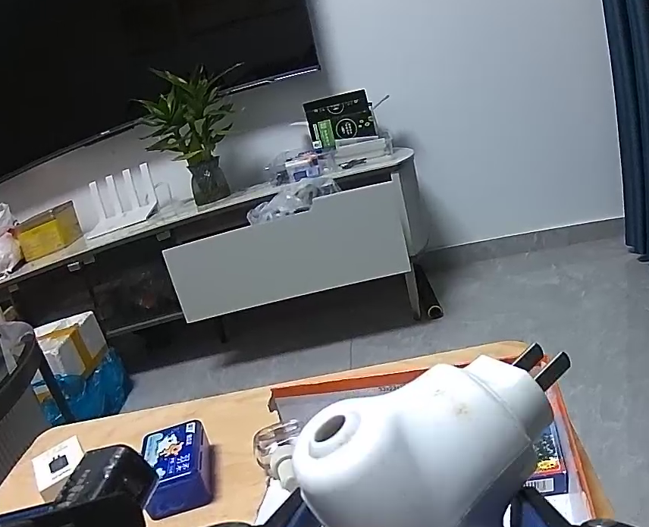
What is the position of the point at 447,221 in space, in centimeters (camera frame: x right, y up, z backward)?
(40.1, 14.3, -183.1)

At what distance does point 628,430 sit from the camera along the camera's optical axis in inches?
34.78

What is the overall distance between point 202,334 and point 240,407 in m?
1.336

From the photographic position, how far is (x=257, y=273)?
1409 mm

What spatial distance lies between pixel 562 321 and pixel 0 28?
2.020 metres

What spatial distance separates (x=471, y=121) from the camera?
1708 millimetres

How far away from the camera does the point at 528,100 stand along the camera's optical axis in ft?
5.433

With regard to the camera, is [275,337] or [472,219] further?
[472,219]

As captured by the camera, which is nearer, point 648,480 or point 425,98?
point 648,480

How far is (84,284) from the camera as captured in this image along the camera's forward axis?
1.577 meters

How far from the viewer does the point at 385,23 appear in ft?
5.336

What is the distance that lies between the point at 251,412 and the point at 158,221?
1.125 meters

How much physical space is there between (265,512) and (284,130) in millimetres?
1514

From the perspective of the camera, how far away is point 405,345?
1.430m

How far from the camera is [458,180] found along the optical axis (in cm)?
177.8

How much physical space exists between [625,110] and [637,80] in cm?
12.0

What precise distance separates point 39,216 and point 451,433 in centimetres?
188.5

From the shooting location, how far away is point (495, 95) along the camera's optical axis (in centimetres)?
166.5

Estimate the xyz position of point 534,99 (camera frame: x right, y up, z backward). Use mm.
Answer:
(637, 541, -1651)

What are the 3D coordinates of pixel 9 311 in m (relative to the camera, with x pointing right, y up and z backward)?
(-0.998, -0.103, -1.574)

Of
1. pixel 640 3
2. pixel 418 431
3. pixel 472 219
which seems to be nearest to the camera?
pixel 418 431

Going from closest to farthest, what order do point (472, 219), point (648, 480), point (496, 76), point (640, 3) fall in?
point (648, 480)
point (640, 3)
point (496, 76)
point (472, 219)

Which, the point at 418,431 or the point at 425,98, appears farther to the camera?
the point at 425,98
